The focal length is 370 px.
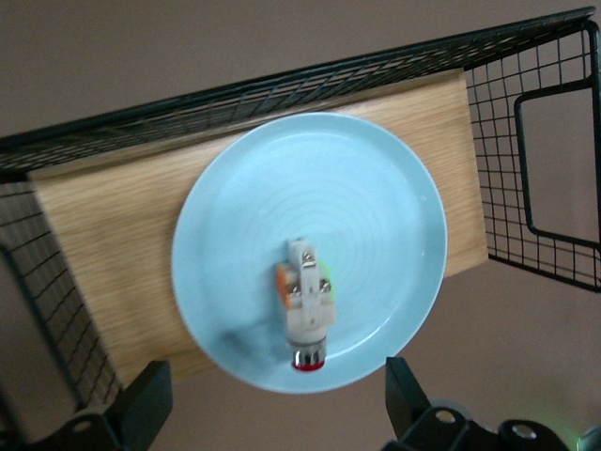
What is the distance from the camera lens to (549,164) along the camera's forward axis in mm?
496

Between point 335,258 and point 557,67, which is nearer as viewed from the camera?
point 335,258

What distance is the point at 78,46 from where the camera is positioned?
1.070 feet

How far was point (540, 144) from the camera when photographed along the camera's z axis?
0.486m

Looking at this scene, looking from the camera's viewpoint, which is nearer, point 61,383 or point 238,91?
point 238,91

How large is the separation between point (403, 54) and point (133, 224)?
177mm

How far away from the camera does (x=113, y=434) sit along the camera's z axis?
10.2 cm

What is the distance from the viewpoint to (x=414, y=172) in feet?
0.830

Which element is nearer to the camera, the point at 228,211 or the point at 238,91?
the point at 238,91

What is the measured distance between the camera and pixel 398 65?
0.176 m

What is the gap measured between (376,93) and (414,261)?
0.125m

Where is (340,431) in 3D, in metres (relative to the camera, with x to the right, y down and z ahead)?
(0.050, 0.274, 0.490)

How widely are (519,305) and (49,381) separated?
60.5cm

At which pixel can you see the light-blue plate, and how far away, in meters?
(310, 216), 0.250 meters

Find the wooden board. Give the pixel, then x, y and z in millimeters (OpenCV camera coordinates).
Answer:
(103,243), at (-122, 9, 220)

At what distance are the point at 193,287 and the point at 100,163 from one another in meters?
0.091

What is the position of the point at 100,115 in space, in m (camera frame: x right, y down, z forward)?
(-0.075, -0.042, 0.133)

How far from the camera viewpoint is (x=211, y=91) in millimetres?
134

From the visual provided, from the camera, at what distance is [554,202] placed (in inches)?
20.16

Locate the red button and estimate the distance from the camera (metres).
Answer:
(306, 305), 0.221 metres
